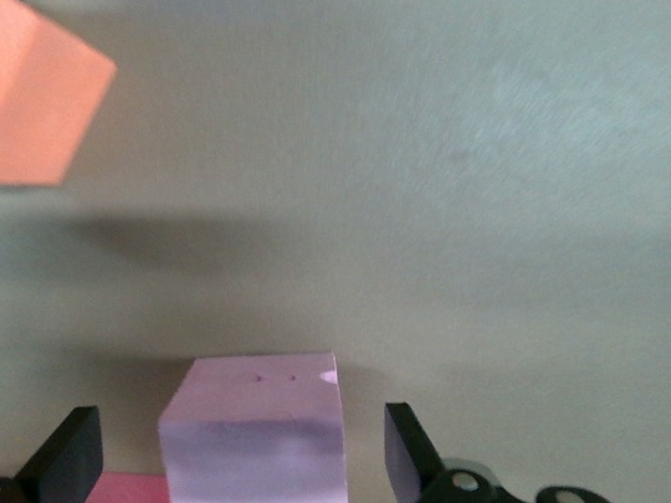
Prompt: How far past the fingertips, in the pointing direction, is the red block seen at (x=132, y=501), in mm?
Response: About 37 millimetres.

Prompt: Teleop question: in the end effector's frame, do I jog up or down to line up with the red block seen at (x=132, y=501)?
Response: Down.

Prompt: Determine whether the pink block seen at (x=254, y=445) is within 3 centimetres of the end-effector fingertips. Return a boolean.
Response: True

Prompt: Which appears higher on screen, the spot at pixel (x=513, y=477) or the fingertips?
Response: The fingertips.

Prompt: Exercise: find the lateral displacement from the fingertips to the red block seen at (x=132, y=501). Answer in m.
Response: Left: 0.05 metres.

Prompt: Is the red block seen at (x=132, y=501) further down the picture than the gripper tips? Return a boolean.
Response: True.

